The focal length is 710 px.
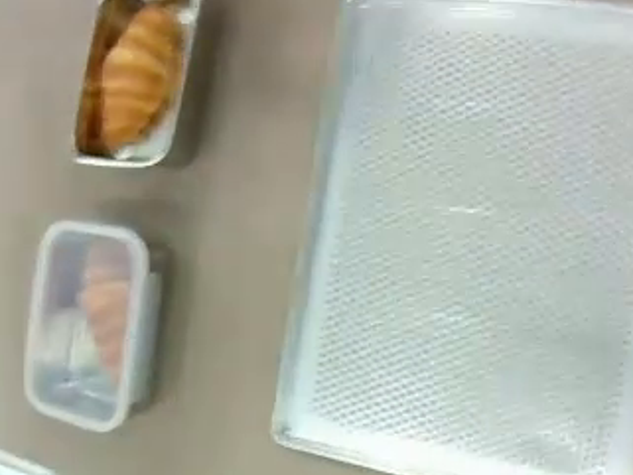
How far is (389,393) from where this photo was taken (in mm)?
590

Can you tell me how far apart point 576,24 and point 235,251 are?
0.36 m

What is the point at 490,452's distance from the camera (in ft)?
1.81

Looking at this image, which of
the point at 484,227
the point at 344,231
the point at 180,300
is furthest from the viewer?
the point at 180,300

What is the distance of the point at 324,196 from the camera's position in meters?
0.63

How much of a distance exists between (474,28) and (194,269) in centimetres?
34.0

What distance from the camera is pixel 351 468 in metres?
0.60

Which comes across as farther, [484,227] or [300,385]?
[300,385]

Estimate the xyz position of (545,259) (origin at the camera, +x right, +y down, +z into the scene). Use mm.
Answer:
(182, 15, 549)

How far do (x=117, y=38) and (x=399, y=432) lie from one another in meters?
0.48

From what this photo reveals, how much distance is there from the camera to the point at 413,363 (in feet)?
1.92

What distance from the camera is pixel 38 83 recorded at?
78.5 cm

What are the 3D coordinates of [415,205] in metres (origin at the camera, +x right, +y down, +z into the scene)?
(0.082, -0.027, 0.596)

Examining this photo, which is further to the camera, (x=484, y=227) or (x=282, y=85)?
(x=282, y=85)

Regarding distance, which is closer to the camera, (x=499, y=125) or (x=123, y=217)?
(x=499, y=125)

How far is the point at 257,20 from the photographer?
67.2 centimetres

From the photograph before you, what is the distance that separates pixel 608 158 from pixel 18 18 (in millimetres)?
694

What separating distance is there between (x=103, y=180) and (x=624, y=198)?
0.51 m

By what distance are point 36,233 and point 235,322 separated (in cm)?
27.9

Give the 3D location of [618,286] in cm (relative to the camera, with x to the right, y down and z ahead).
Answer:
(23.6, 3.5, 52.3)

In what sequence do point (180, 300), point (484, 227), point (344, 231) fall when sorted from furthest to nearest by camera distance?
point (180, 300)
point (344, 231)
point (484, 227)

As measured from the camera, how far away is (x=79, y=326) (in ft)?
2.35

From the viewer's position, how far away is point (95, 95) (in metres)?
0.70
